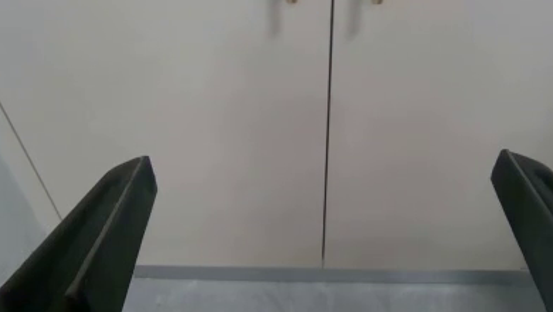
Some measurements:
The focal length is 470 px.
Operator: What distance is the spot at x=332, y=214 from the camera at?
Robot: In this image, the depth of the spot at x=332, y=214 is roughly 64.3 centimeters.
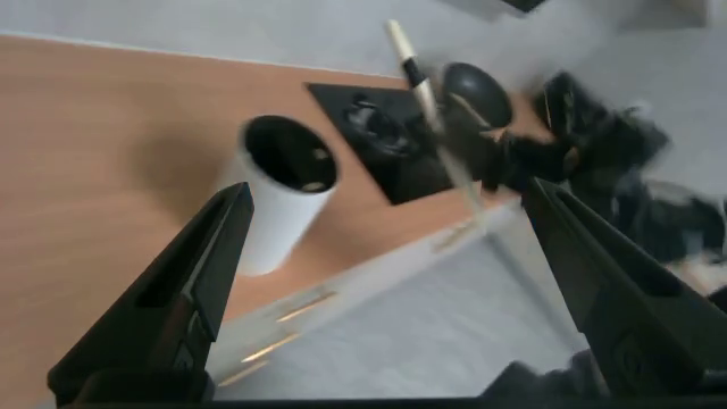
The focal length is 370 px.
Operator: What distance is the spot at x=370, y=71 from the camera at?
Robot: In this image, the depth of the spot at x=370, y=71 is roughly 111.6 centimeters.
